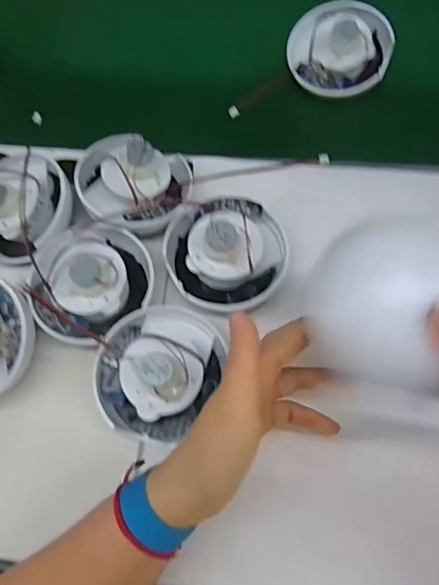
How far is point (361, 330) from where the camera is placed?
13.18 inches

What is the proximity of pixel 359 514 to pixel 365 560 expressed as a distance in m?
0.033

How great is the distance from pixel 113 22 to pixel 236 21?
0.198 metres

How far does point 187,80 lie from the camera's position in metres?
0.773

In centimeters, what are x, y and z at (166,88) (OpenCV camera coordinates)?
(-8.6, -32.7, 76.2)

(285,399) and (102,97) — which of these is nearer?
(285,399)

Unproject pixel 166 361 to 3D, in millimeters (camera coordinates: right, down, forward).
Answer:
(-40, 50, 366)

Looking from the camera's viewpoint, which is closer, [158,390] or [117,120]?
[158,390]

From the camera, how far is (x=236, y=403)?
0.284m

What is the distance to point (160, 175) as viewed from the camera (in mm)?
444

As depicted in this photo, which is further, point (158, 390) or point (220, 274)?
point (220, 274)

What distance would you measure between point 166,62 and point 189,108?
7.9cm

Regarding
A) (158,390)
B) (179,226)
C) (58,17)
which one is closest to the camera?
(158,390)

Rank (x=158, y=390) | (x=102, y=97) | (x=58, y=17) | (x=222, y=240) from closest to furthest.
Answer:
1. (x=158, y=390)
2. (x=222, y=240)
3. (x=58, y=17)
4. (x=102, y=97)

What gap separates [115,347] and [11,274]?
133 mm

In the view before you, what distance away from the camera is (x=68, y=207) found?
437mm

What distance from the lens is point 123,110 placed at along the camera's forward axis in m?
0.731

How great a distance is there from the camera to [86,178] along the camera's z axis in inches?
17.97

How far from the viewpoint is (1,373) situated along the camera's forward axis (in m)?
0.391

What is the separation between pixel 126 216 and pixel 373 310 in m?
0.225

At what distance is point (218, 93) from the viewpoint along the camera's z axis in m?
0.799

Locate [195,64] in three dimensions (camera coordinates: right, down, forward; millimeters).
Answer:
(-38, -367, 769)

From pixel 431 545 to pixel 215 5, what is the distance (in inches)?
29.13
